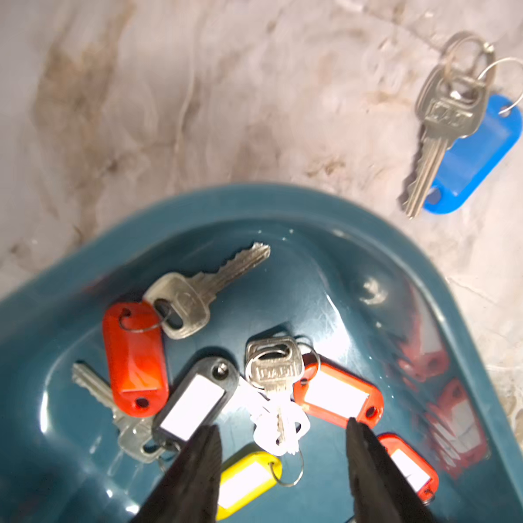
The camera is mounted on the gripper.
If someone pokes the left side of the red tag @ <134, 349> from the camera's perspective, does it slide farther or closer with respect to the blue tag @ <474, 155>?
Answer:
Closer.
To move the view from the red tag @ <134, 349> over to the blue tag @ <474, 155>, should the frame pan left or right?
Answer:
Right.
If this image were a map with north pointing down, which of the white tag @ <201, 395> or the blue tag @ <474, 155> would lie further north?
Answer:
The white tag.
